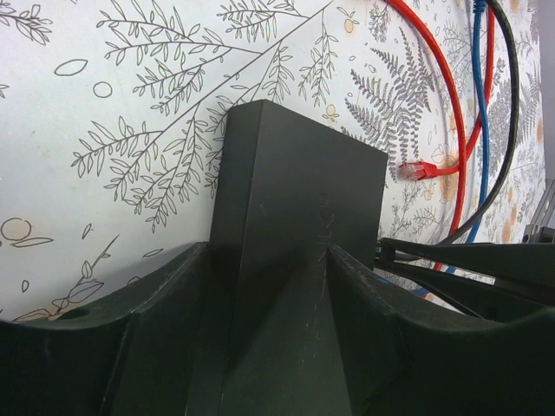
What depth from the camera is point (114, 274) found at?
5.06 inches

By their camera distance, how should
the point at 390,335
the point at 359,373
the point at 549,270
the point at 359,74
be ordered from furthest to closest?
the point at 359,74, the point at 549,270, the point at 359,373, the point at 390,335

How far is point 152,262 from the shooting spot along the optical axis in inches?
5.43

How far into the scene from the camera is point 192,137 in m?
0.146

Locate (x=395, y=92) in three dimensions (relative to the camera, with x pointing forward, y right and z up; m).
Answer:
(0.250, 0.092, 0.088)

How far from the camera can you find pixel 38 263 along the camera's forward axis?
0.112 meters

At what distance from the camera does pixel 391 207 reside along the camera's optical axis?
25.7 centimetres

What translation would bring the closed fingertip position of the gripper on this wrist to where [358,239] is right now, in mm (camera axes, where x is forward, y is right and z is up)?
(39, 50, 2)

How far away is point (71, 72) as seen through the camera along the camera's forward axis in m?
0.114

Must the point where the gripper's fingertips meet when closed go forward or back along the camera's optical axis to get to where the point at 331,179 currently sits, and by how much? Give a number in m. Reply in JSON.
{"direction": "forward", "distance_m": 0.020}

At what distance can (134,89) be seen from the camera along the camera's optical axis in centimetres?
12.8

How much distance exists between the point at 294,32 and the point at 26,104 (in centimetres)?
13.1

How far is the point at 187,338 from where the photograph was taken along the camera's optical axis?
112 mm

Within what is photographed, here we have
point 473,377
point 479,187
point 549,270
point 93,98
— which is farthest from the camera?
point 479,187

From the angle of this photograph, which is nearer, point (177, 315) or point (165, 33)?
point (177, 315)

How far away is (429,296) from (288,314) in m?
0.211

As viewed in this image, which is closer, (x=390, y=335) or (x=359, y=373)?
(x=390, y=335)

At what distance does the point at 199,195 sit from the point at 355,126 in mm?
121

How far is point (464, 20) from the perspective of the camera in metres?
0.321

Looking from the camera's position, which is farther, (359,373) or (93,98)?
(93,98)

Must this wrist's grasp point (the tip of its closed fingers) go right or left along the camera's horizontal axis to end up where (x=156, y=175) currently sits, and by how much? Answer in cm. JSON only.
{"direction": "left", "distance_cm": 4.4}

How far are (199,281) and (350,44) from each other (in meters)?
0.173

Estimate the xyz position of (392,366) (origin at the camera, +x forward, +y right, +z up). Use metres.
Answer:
(0.069, 0.025, -0.032)

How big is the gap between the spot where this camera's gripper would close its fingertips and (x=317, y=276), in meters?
0.034

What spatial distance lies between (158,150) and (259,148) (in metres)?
0.041

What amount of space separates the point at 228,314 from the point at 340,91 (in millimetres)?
147

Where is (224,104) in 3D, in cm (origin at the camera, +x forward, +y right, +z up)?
(15.4, -2.1, 4.9)
